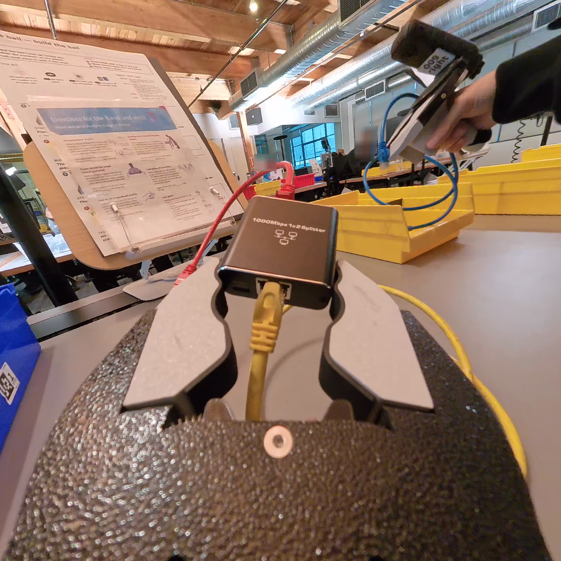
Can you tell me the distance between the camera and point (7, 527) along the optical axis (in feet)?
0.493

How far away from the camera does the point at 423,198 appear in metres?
0.522

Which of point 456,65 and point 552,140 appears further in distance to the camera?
point 552,140

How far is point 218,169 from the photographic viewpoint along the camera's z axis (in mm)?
535

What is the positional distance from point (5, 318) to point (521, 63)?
27.56 inches

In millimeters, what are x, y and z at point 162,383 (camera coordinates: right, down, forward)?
(-32, 28, 64)

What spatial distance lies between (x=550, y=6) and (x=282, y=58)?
4582 millimetres

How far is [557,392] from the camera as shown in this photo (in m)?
0.168

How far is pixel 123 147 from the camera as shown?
17.13 inches

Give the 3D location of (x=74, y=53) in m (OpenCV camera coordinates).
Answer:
(-0.399, -0.439, 0.454)

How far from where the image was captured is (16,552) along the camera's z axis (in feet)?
0.127

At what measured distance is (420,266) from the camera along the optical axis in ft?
1.284

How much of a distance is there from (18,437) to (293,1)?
5806 millimetres

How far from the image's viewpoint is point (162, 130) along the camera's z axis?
1.598 feet

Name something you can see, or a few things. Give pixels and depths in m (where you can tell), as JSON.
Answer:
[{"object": "red cord", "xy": [288, 183]}, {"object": "yellow bin", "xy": [376, 230], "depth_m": 0.419}, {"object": "tilted document stand", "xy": [106, 151], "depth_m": 0.417}, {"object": "small black switch box", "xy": [285, 240], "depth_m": 0.117}, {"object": "yellow cord", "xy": [264, 327]}, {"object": "blue cord", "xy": [453, 191]}]

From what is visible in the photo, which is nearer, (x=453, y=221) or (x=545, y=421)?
(x=545, y=421)

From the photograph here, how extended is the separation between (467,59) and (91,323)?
2.303 ft

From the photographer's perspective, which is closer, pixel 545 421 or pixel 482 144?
pixel 545 421
